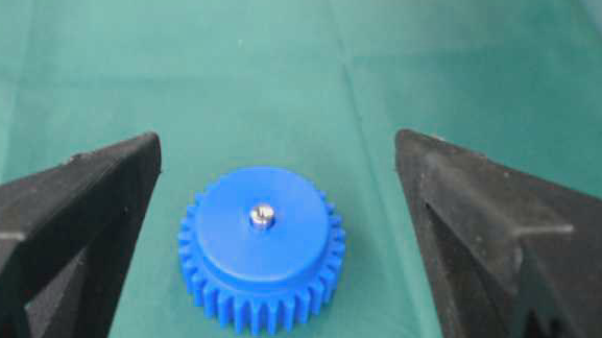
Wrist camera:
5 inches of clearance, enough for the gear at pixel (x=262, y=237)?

Yep.

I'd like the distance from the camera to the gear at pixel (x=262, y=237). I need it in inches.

13.7

